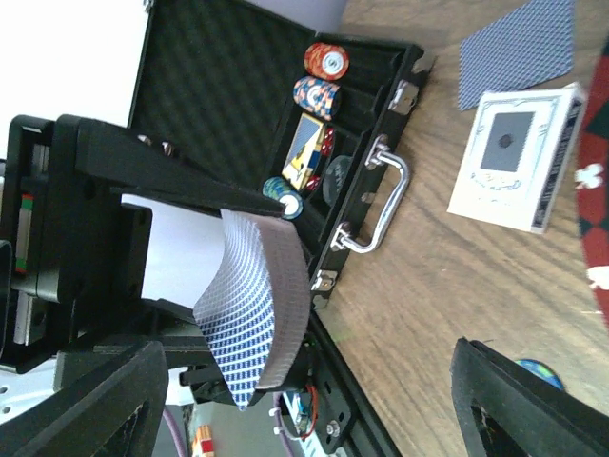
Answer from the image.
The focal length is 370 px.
To start with the rightmost of the two items in the image, which should the arm pick up, the deck or the metal handle?
Answer: The metal handle.
Would shifting the metal handle a little to the left in the picture bring it closer to the loose card at pixel [519, 49] there?
Answer: No.
In a frame centered on the deck with image x pointing right, is the x coordinate of the loose card at pixel [519, 49] positive or negative?
Answer: Positive.
After flipping this image so left swaps with right, is the white card box at pixel [519, 157] on the left or right?
Answer: Left.
If an ultrasonic sensor beside the lens pinged both, which echo would return first: the metal handle or the deck?
Answer: The deck.
